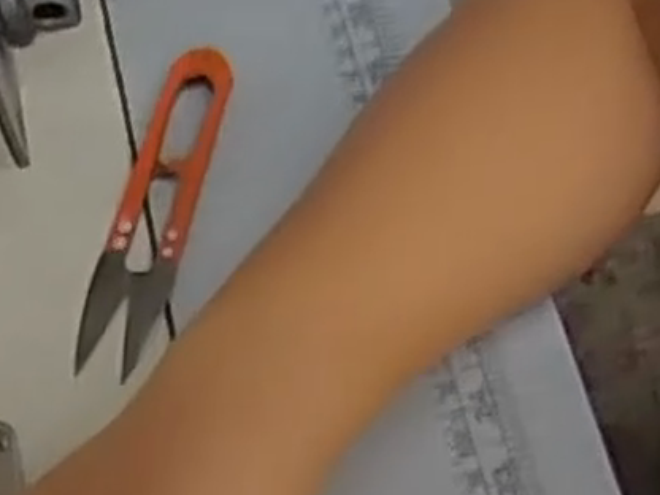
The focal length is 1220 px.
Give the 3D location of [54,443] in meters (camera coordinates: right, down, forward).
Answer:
(-0.086, 0.061, 0.388)

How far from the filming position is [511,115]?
14.39 inches

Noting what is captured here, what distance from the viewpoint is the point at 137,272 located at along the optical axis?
0.406 meters

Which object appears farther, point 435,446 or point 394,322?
point 435,446

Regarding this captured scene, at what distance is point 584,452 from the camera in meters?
0.387

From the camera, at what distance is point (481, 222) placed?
35.0 centimetres

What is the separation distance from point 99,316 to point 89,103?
80 millimetres

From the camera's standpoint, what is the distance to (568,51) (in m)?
0.376

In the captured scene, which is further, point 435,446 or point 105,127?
point 105,127

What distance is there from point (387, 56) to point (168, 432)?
0.600 feet

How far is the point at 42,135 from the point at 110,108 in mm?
27

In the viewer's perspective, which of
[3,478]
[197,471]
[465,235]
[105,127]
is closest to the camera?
[197,471]

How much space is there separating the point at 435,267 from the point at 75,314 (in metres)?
0.124

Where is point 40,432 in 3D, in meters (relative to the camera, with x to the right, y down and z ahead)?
(-0.091, 0.058, 0.388)

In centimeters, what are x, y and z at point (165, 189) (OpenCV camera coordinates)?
(-5.7, -2.0, 42.4)

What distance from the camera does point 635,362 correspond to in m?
0.589

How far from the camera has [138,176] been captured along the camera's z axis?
16.40 inches

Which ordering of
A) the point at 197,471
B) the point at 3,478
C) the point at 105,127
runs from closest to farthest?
the point at 197,471
the point at 3,478
the point at 105,127

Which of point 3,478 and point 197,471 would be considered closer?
point 197,471

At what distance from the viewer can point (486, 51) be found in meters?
0.383

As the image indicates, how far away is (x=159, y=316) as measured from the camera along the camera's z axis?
0.400 m

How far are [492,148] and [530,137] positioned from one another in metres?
0.013

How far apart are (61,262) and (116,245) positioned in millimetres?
19
